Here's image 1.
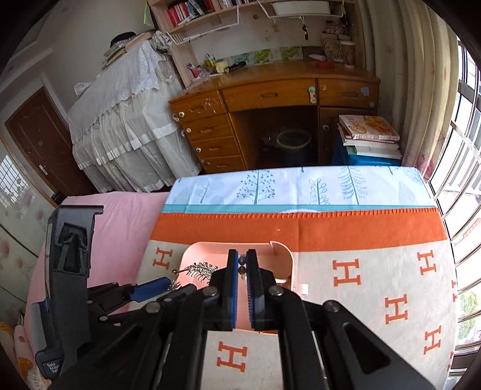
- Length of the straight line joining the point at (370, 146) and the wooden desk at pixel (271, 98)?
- The distance separating the point at (370, 146) and the wooden desk at pixel (271, 98) is roughly 20.8 inches.
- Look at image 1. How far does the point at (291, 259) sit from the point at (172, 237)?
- The segment joining the point at (172, 237) and the point at (291, 259) has a length of 10.1 inches.
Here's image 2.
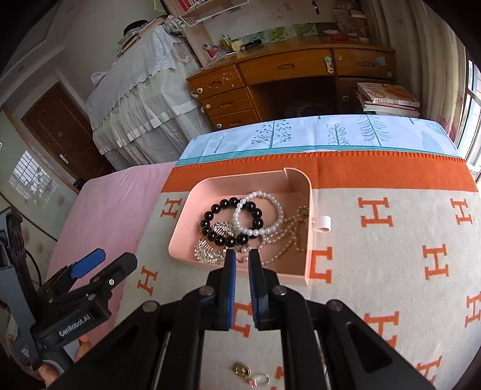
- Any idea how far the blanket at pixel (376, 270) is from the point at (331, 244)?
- distance from the blanket at pixel (376, 270) to the point at (331, 244) is roughly 2.6 inches
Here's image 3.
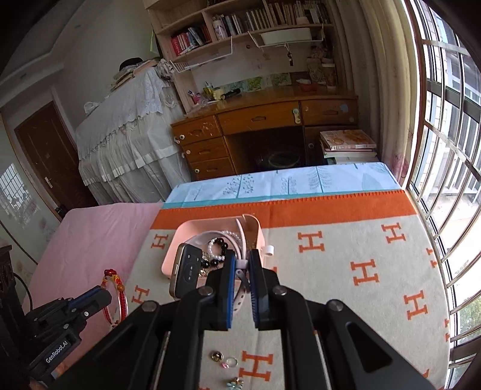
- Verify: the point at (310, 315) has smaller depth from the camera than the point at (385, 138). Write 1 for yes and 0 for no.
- 1
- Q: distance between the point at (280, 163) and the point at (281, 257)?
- The distance from the point at (280, 163) to the point at (281, 257) is 41.5 inches.
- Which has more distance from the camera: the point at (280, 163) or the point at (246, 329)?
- Between the point at (246, 329) and the point at (280, 163), the greater distance from the camera belongs to the point at (280, 163).
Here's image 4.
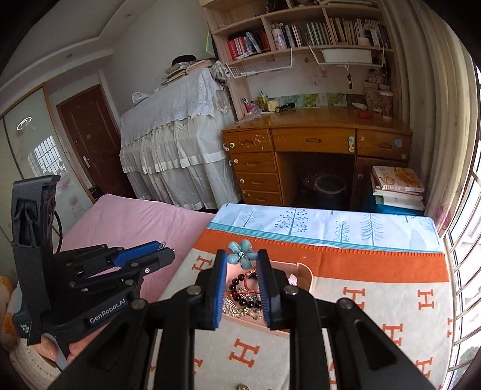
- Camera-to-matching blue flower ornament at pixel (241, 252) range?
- Seen from the camera, the matching blue flower ornament at pixel (241, 252) lies at a depth of 4.7 inches.
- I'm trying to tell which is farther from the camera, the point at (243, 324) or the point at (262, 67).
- Measured from the camera, the farther of the point at (243, 324) and the point at (262, 67) is the point at (262, 67).
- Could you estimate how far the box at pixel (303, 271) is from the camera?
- The depth at the box at pixel (303, 271) is 12.3 inches.
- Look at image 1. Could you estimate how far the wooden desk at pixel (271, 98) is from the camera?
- The wooden desk at pixel (271, 98) has a depth from the camera of 31.8 inches.
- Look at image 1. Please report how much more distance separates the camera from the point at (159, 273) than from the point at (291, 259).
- The camera's distance to the point at (159, 273) is greater than its distance to the point at (291, 259) by 3.6 inches.
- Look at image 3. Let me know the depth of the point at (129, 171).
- The camera is separated from the point at (129, 171) by 51.8 inches.
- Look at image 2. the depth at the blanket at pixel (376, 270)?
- Seen from the camera, the blanket at pixel (376, 270) lies at a depth of 6.1 inches.
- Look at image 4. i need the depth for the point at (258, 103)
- As far as I can tell, the point at (258, 103) is 53.2 inches from the camera.
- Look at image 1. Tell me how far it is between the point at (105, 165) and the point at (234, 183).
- From the point at (105, 165) to the point at (234, 183) it is 60.1 inches.
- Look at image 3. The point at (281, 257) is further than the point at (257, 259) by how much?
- Relative to the camera, the point at (281, 257) is deeper than the point at (257, 259) by 7.8 inches.
